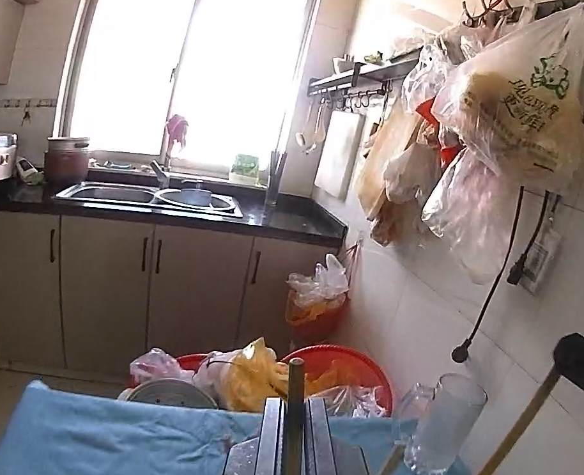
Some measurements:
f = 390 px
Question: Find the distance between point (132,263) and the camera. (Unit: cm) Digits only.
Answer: 137.3

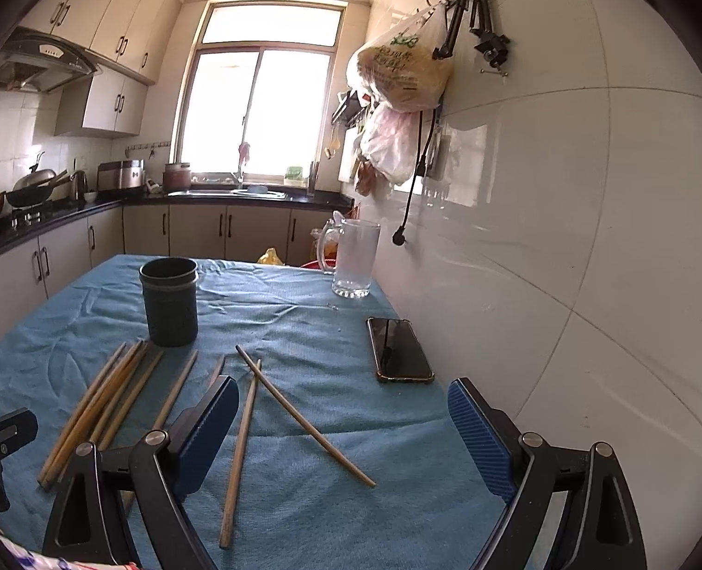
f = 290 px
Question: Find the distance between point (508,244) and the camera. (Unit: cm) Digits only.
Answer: 40.1

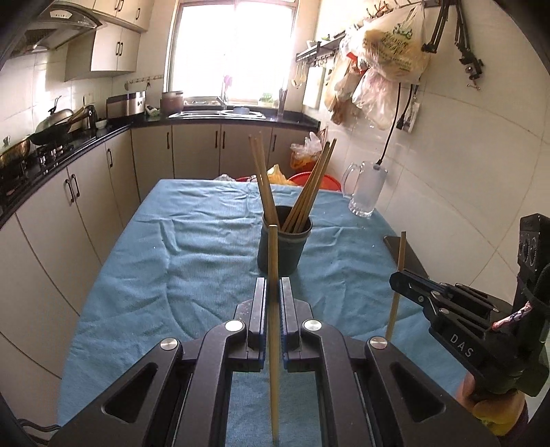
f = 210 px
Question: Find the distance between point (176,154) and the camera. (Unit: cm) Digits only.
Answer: 140.3

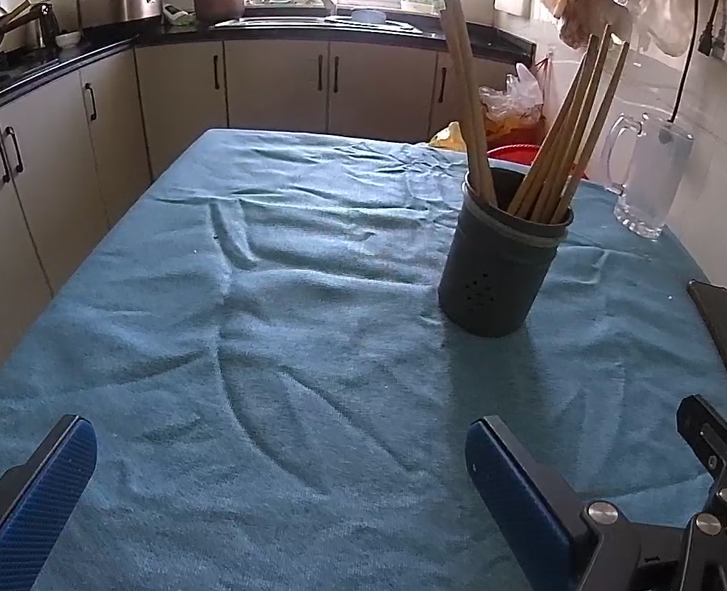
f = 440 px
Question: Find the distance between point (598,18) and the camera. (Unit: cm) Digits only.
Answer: 79.5

